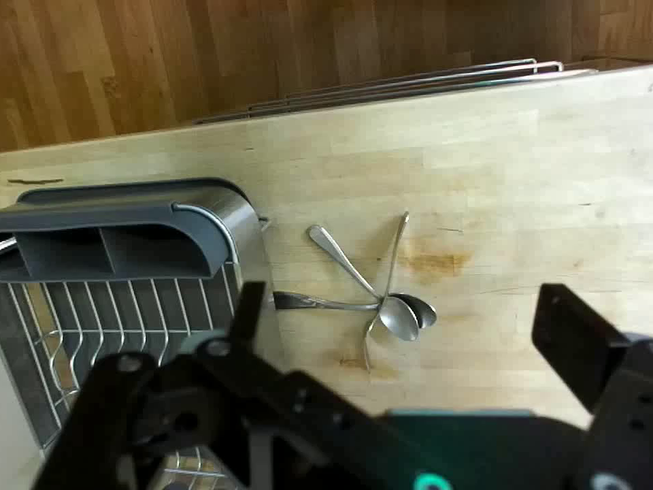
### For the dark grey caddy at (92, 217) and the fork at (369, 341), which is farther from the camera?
The farther one is the fork.

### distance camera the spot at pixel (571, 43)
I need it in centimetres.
Looks like 123.0 centimetres.

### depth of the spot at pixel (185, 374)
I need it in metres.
0.112 metres, roughly.

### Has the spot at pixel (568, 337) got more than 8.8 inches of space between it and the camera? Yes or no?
No.

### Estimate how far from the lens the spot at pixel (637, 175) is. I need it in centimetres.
It's about 45.8 centimetres away.

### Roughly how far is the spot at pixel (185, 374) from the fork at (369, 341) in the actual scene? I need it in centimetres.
The distance is about 48.6 centimetres.

